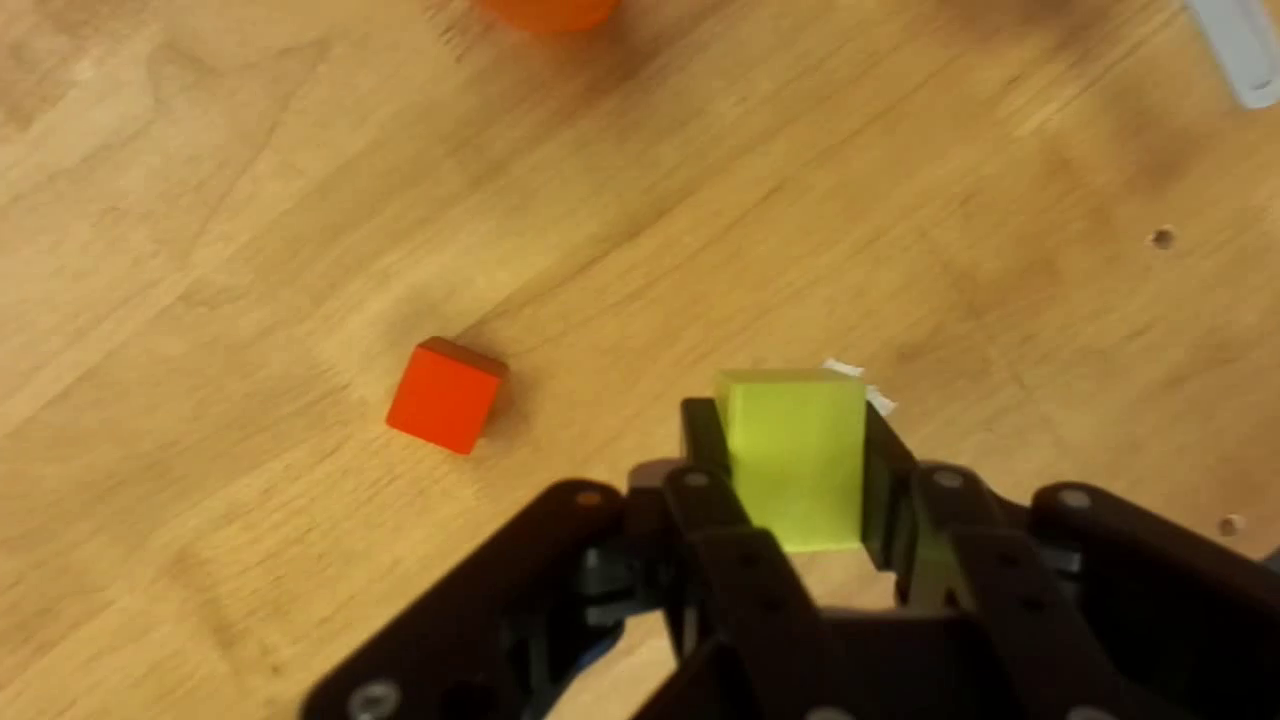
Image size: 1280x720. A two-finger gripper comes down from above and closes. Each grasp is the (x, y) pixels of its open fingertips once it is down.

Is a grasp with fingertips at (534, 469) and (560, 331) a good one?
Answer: No

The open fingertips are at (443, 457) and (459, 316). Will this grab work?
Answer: Yes

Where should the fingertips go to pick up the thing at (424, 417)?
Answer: [[386, 361], [520, 415]]

